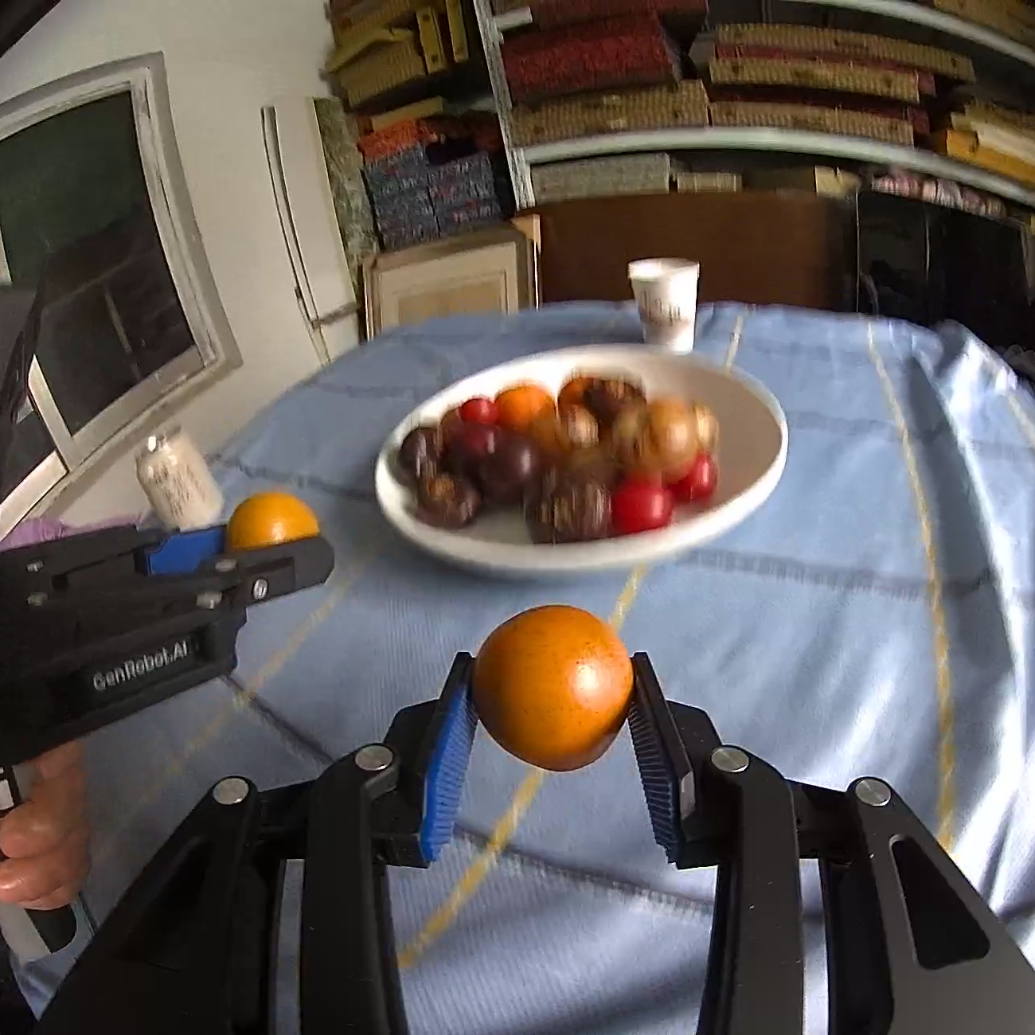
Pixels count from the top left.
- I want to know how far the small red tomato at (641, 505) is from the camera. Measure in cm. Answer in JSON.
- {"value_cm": 23.3}
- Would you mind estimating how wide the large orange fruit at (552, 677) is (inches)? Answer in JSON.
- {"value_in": 1.4}
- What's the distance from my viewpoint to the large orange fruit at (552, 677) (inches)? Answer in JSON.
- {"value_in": 3.9}
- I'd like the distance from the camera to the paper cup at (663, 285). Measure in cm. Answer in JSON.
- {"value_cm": 42.5}
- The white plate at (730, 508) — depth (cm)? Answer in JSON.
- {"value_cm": 21.3}
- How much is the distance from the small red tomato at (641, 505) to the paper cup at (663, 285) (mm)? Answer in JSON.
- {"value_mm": 310}
